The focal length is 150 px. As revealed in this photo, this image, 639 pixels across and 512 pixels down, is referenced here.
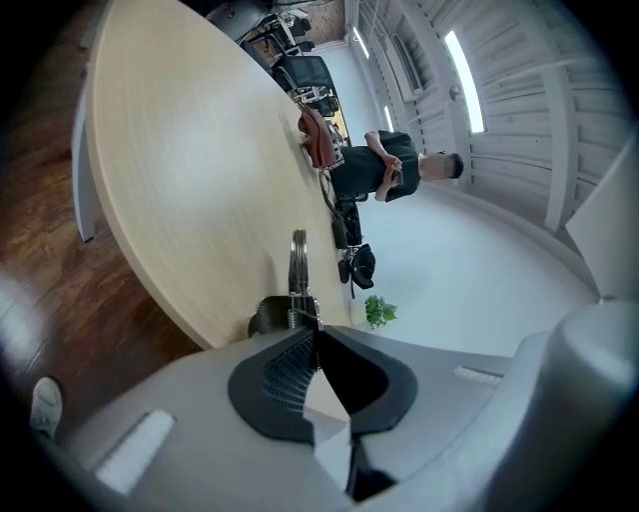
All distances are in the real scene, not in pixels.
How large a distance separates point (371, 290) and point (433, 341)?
18.03 inches

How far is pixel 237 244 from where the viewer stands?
0.112m

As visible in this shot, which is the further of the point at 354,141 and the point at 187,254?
the point at 354,141

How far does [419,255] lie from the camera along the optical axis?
3.391 ft

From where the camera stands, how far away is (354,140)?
3.768 m

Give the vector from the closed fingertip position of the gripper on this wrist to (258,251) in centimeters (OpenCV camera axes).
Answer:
(-6.6, -5.5, 2.7)

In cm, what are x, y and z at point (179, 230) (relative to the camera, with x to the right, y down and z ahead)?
(-7.9, -1.3, 6.7)

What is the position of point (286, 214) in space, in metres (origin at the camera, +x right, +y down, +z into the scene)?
(-0.047, -0.055, 0.210)

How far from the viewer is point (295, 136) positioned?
0.316m

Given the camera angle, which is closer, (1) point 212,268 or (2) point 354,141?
(1) point 212,268

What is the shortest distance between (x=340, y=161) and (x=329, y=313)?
440 millimetres

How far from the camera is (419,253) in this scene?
1.053 metres

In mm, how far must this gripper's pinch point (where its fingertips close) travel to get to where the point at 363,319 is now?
657

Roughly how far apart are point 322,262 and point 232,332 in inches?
11.31

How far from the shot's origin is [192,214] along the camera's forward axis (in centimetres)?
7.6

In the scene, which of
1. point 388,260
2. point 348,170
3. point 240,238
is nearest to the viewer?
point 240,238

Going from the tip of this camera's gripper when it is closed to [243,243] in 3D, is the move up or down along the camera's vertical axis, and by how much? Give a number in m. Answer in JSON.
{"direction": "up", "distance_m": 0.061}

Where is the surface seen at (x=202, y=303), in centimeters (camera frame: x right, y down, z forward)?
(-6.9, 3.0, 7.4)

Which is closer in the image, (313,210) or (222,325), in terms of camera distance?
(222,325)

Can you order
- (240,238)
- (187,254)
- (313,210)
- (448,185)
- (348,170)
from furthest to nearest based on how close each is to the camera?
(448,185) > (348,170) > (313,210) > (240,238) > (187,254)

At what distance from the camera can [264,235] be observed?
152 millimetres

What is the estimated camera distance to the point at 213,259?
88 mm

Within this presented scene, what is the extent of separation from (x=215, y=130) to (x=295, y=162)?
8.43 inches

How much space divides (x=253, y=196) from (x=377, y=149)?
1030mm

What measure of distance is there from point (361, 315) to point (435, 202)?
6.394 ft

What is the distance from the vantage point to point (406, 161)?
84.8 centimetres

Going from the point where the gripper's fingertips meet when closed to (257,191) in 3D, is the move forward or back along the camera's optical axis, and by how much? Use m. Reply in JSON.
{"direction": "forward", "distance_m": 0.039}
